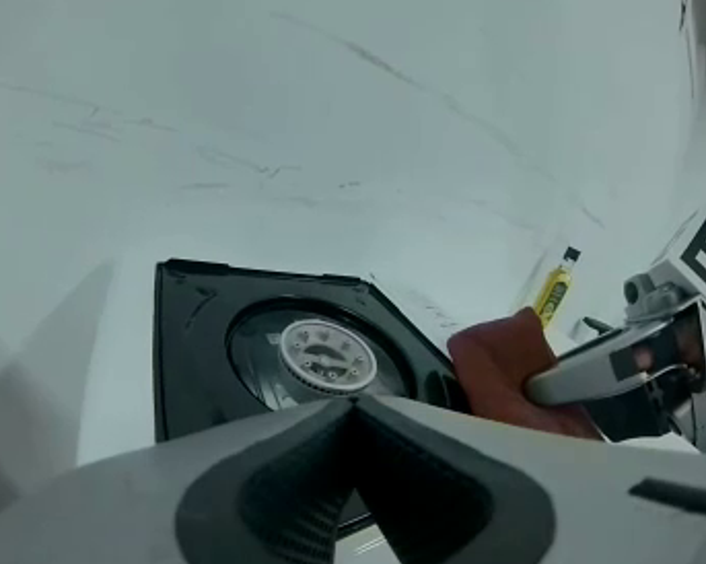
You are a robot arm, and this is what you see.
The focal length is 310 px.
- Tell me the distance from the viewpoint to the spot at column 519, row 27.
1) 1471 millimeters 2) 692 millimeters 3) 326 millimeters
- 3
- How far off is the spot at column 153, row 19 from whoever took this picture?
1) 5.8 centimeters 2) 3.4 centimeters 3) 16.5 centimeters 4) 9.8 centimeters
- 3
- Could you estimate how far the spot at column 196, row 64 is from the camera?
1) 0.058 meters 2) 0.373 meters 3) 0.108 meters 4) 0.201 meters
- 4
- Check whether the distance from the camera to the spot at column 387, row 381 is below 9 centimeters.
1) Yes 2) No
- 2
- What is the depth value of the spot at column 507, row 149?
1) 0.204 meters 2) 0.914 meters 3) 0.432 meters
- 3
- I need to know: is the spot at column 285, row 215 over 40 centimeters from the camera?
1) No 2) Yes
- 1
